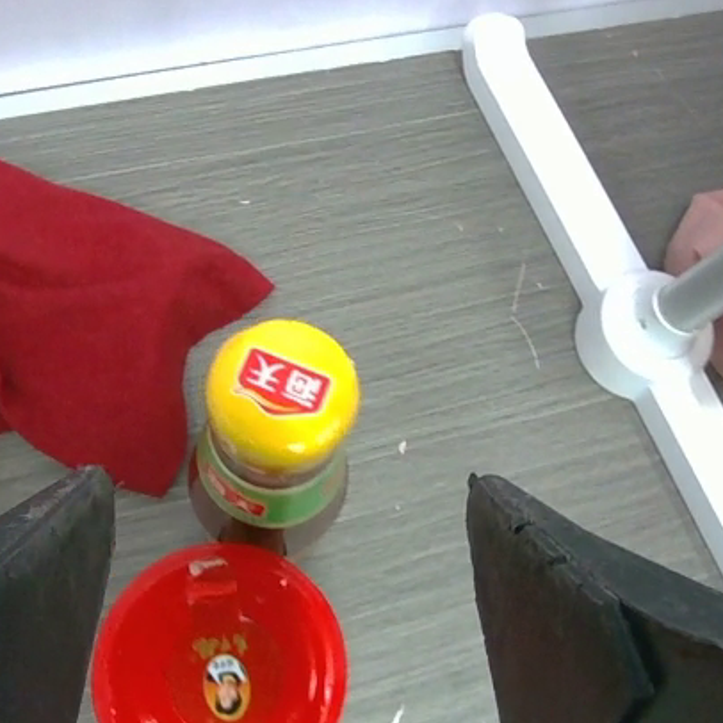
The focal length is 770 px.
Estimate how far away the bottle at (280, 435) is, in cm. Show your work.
True size: about 3.0 cm
Edges: (209, 422), (343, 448)
Apparent size = sqrt((343 - 209)^2 + (448 - 422)^2) = 136 px
Depth = focal length * true size / apparent size = 770 * 3.0 / 136 = 17.0 cm
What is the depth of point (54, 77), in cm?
39.7
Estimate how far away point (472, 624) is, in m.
0.337
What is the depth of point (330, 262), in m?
0.382
